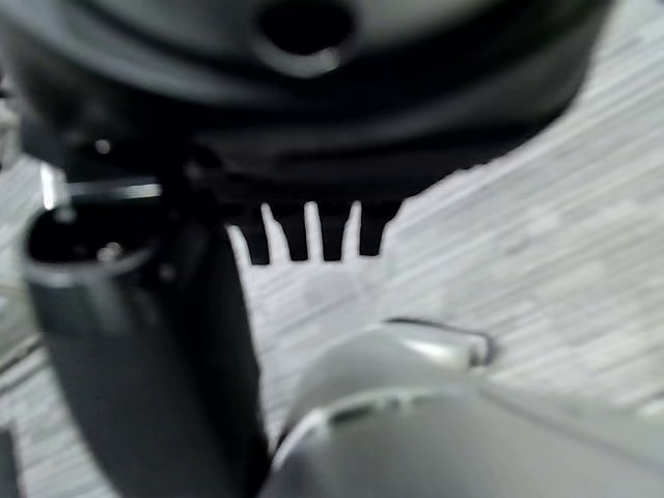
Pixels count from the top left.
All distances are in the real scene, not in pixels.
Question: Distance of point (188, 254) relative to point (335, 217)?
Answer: Roughly 54mm.

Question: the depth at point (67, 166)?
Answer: Roughly 65mm.

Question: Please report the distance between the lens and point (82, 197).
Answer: Roughly 68mm.

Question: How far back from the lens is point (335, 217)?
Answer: Roughly 114mm.

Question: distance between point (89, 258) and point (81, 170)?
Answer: Roughly 19mm.

